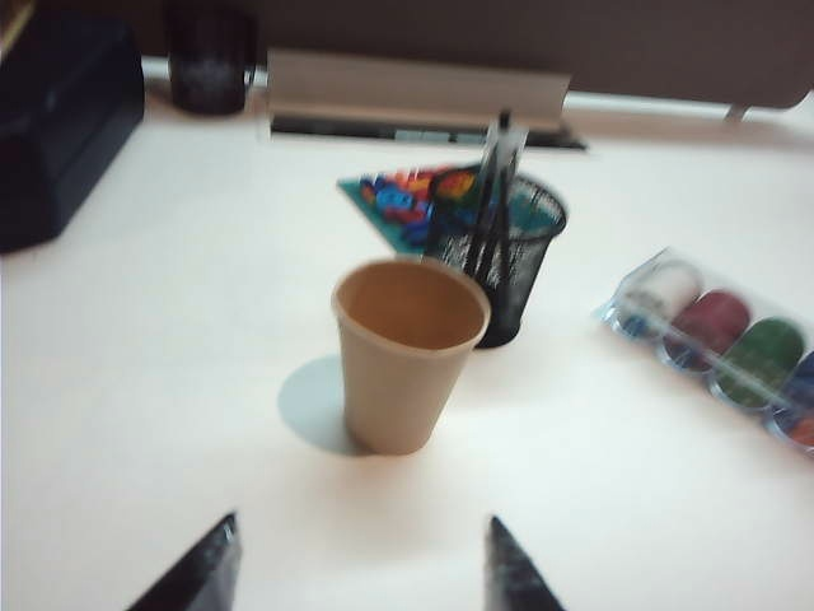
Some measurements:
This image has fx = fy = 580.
Horizontal move in the image needed to bring the beige paper cup to the dark mug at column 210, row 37: left.
Sliding the beige paper cup over to the dark mug would move it in the image in this vertical direction: up.
toward the beige paper cup, the camera-relative depth direction for the dark mug: closer
